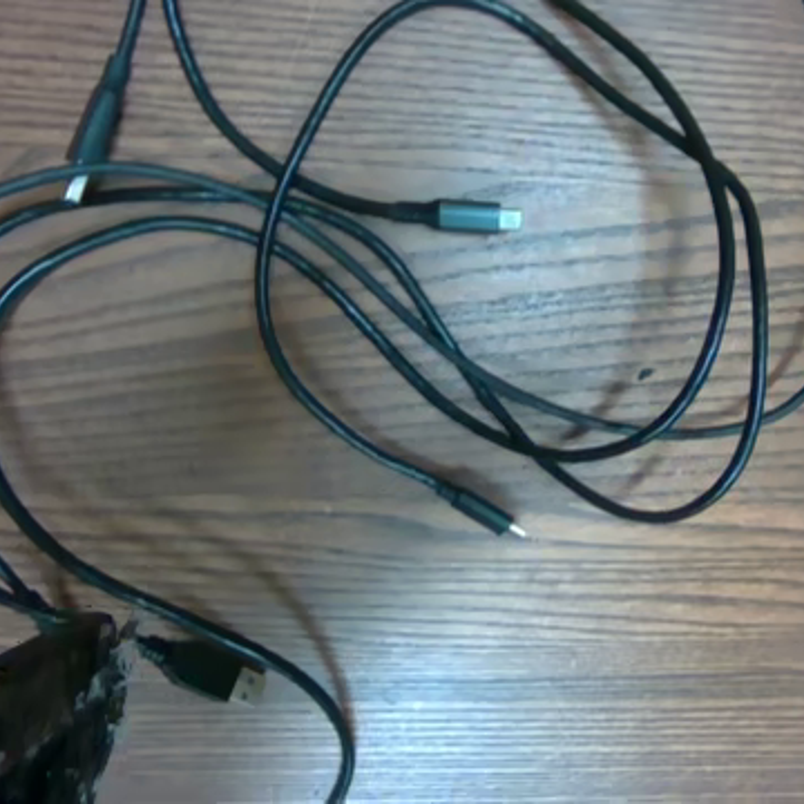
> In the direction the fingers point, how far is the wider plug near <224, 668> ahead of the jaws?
126 mm.
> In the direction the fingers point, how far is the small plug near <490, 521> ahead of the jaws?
152 mm.
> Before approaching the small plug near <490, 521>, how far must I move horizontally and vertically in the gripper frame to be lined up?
Right: 2 mm and down: 86 mm.
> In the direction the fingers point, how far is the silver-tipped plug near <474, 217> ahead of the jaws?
179 mm.
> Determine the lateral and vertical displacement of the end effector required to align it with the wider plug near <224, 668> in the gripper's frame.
Left: 97 mm and down: 134 mm.
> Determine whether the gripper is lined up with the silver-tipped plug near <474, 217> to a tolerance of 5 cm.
Yes.
